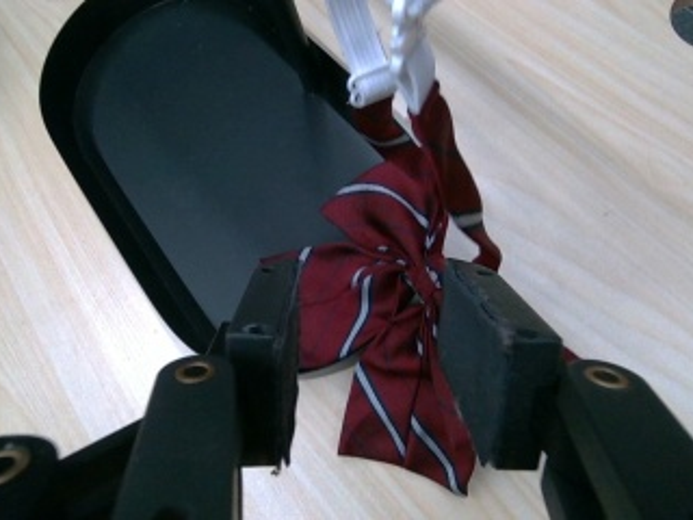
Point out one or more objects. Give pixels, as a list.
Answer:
- bow tie (386, 230)

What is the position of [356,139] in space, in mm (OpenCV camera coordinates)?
(5, -69, 271)

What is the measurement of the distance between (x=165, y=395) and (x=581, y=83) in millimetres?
276

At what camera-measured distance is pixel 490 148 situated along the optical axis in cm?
25.9

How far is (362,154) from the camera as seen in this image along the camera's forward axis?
0.878 ft

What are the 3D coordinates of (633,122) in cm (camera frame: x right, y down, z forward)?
(14.9, -7.1, 25.0)

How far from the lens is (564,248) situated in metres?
0.237

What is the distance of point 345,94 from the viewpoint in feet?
0.917

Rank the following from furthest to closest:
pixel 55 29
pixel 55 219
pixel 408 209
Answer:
pixel 55 29 → pixel 55 219 → pixel 408 209

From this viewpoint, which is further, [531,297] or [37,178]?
[37,178]

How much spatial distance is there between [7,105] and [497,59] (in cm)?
34.0

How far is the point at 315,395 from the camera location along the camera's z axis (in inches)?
9.24

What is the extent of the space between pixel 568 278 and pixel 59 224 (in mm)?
299

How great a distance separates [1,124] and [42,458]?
1.206 feet

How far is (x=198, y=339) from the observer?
25.0cm

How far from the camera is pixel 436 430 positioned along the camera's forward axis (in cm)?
20.2

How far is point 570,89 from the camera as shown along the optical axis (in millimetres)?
262
